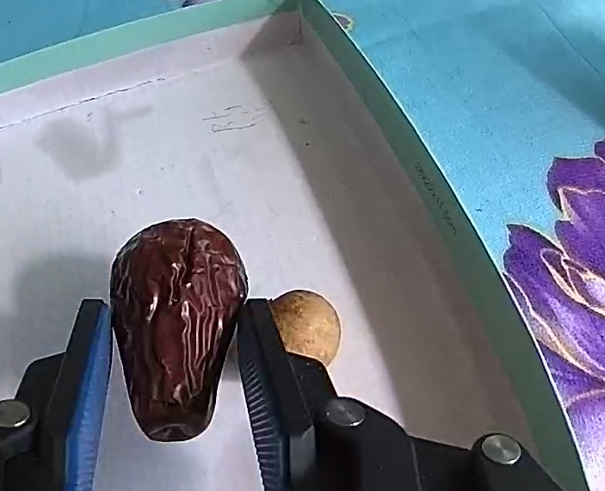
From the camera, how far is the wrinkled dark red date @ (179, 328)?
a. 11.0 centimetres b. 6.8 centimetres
a.
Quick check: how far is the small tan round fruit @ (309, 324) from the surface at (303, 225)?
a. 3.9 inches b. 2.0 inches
b.
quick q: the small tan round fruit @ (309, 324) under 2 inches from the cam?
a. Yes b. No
b.
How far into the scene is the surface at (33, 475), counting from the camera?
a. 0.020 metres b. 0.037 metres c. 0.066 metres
c.
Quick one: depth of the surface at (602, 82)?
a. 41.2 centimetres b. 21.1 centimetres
b.
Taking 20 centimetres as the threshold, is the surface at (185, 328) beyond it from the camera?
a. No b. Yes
a.
